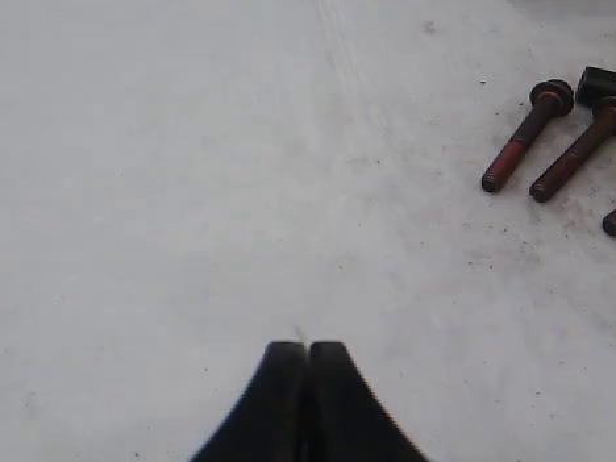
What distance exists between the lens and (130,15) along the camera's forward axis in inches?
14.09

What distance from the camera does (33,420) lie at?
20.8 centimetres

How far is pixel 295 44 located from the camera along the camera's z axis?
345mm

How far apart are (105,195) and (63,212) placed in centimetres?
1.8

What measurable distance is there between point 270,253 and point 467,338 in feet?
0.260

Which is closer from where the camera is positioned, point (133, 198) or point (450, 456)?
point (450, 456)

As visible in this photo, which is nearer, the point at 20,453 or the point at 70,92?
the point at 20,453

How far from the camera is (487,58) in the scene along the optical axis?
1.117 feet

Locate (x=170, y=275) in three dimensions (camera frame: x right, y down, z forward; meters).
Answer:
(-0.052, 0.017, 0.245)

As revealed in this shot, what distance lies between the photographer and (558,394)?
0.219 metres

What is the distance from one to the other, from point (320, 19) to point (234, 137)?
10.9cm

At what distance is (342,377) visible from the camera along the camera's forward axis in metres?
0.099

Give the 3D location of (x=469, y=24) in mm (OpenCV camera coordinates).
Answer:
(90, -116, 361)

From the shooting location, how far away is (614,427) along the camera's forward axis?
213 mm

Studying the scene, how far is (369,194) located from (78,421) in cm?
14.1

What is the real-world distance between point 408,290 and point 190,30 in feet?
0.647

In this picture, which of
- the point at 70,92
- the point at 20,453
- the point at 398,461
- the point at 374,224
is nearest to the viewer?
the point at 398,461

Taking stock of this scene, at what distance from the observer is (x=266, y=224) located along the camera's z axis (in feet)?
0.860

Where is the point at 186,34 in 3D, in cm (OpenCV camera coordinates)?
(-6.6, -10.7, 34.8)

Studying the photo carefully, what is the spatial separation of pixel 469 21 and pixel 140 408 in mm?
273

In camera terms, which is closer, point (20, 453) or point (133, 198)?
point (20, 453)

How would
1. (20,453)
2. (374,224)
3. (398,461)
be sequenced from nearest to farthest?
(398,461) → (20,453) → (374,224)

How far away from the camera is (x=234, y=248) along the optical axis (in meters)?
0.254
